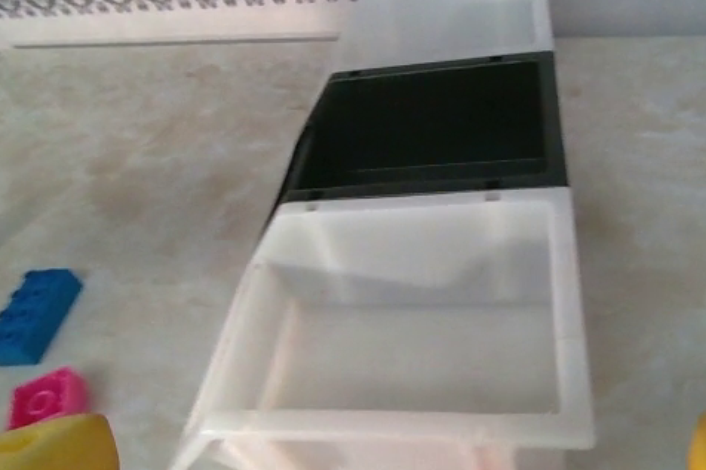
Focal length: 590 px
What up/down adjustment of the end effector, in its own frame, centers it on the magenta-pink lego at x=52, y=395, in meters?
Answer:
down: 0.151 m
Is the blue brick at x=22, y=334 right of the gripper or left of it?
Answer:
left
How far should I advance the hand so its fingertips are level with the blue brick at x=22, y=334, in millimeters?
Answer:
223 mm
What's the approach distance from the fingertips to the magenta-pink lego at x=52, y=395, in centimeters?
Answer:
17.7 cm
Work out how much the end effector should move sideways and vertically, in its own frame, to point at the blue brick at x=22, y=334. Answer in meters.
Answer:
left: 0.232 m, down: 0.144 m
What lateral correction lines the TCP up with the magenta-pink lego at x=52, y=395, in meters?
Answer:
left: 0.191 m
